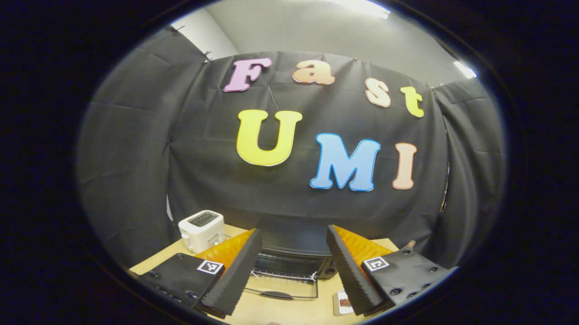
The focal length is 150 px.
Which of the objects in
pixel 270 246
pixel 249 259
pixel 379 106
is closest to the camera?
pixel 249 259

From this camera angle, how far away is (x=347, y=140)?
0.711 m

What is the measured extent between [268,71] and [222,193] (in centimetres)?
91.2

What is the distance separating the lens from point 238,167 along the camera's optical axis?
0.747 meters

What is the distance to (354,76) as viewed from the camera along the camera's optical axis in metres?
0.677

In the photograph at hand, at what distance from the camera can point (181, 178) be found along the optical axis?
0.776m

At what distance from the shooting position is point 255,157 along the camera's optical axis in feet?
2.418

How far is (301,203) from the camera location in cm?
73.3

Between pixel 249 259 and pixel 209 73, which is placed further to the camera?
pixel 209 73

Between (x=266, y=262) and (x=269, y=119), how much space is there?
79.2 cm

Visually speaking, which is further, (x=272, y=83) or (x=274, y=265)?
(x=272, y=83)

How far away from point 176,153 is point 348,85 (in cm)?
121.9

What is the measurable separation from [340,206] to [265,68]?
1.055 meters

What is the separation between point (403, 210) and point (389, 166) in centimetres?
36.1

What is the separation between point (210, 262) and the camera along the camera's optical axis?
6.4 cm

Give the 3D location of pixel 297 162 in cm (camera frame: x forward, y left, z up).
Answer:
(72.8, -3.6, 1.9)

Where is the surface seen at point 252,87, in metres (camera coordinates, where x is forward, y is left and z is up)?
(0.739, 0.232, 0.547)

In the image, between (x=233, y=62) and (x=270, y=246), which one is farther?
(x=233, y=62)

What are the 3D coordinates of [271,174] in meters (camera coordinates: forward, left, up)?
(0.737, 0.098, -0.046)

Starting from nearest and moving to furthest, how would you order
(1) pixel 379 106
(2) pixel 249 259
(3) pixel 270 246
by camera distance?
(2) pixel 249 259, (3) pixel 270 246, (1) pixel 379 106

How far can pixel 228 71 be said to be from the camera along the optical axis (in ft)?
2.440

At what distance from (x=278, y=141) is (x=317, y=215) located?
0.491 m

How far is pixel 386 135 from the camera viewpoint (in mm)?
686
